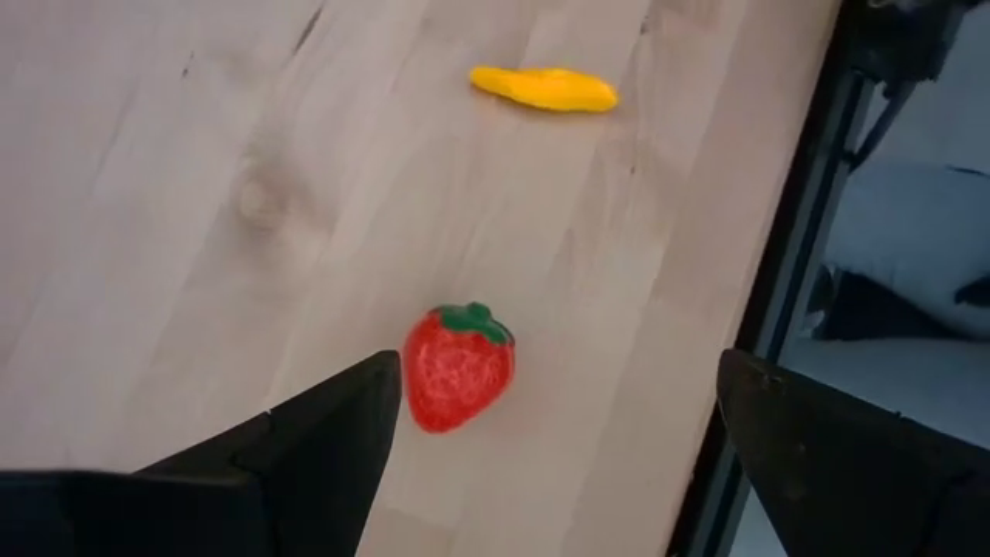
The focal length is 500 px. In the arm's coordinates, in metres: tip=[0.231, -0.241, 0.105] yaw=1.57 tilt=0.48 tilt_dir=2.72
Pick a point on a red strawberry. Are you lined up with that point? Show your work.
Red strawberry: at (457, 367)
Going straight down, the gripper lands at: (487, 355)
Gap right in the image ≈ -0.011 m
Gap up in the image ≈ -0.004 m
Image right, in the arm's axes = (cos(yaw), sin(yaw)) = (cos(1.57), sin(1.57)) = (0.001, 1.000)
Image up, in the arm's axes = (-sin(yaw), cos(yaw)) = (-1.000, 0.001)
Move = gap right * image right + gap up * image up = -0.011 * (0.001, 1.000) + (-0.004) * (-1.000, 0.001) = (0.004, -0.011) m
Goal = tip + move = (0.231, -0.241) + (0.004, -0.011) = (0.235, -0.252) m
Distance to move = sqrt(0.004^2 + (-0.011)^2) = 0.012 m
Lined up (within 0.02 m)? 0.012 < 0.02, so yes
